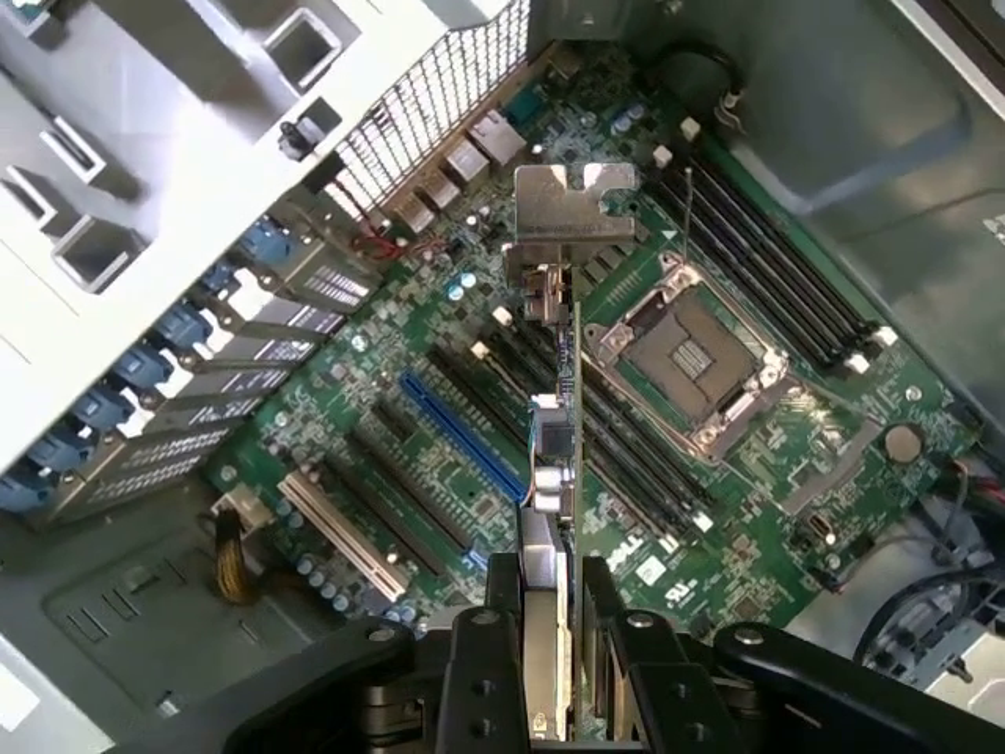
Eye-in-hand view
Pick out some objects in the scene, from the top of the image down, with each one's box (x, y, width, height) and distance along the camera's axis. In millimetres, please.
black cable: [653, 39, 93, 58], 281 mm
green motherboard: [207, 47, 768, 589], 330 mm
black cable: [972, 445, 33, 33], 336 mm
black cable: [967, 490, 38, 71], 333 mm
black cable: [853, 562, 152, 102], 281 mm

